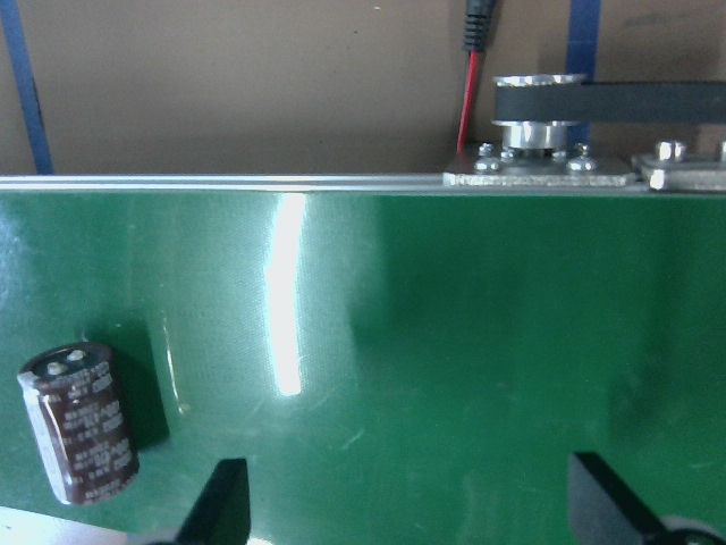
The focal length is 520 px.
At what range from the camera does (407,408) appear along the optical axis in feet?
0.56

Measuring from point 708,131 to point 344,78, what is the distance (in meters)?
0.14

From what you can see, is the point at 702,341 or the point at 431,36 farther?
the point at 431,36

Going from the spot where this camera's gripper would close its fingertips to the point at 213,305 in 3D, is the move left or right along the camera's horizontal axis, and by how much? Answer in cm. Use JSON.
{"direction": "left", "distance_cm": 6.3}

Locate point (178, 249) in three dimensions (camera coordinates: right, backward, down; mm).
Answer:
(-62, -170, -6)

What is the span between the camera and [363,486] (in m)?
0.18

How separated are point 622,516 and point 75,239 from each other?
0.18 m

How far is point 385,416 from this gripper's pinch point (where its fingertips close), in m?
0.02

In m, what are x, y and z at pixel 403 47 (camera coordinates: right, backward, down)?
(0.013, -0.202, -0.085)

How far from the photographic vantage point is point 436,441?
0.17 metres

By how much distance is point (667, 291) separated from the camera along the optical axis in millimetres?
138

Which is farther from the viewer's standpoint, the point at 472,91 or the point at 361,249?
the point at 472,91

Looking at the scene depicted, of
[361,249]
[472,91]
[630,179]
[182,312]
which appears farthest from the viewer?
[472,91]

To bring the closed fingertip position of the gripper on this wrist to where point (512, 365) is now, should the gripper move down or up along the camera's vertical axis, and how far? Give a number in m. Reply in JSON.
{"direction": "up", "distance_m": 0.032}

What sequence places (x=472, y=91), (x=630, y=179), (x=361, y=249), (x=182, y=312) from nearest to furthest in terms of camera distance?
(x=630, y=179) → (x=361, y=249) → (x=182, y=312) → (x=472, y=91)

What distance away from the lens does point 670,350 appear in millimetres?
143

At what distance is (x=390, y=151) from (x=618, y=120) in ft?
0.31

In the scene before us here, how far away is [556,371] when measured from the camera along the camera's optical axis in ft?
0.50

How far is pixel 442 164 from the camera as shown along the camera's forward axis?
0.700 ft

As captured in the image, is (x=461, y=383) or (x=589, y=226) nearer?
(x=589, y=226)

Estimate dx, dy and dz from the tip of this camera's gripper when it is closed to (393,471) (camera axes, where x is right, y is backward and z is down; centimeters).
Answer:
(-0.3, -2.0, 0.9)

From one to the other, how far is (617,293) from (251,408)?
125mm

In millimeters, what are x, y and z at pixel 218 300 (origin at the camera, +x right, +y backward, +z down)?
(-50, -173, 10)

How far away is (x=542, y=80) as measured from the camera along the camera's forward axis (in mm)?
152

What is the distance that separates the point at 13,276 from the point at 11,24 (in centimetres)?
12.7

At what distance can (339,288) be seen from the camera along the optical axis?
16.1 centimetres
